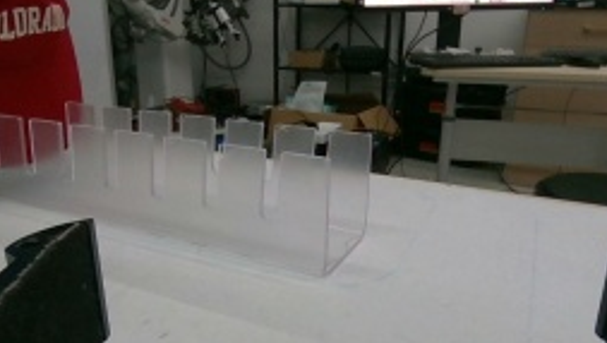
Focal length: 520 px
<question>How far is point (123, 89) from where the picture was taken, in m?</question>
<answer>Depth: 3.170 m.</answer>
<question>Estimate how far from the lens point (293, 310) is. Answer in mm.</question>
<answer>The camera is 245 mm from point (293, 310).</answer>
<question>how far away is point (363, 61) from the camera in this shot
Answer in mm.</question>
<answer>3249 mm.</answer>
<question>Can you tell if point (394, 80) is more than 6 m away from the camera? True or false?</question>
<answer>False</answer>
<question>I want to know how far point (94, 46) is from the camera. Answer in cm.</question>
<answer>I'd estimate 240.2 cm.</answer>
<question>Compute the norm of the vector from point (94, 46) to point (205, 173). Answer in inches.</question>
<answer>It's about 92.7 in.</answer>
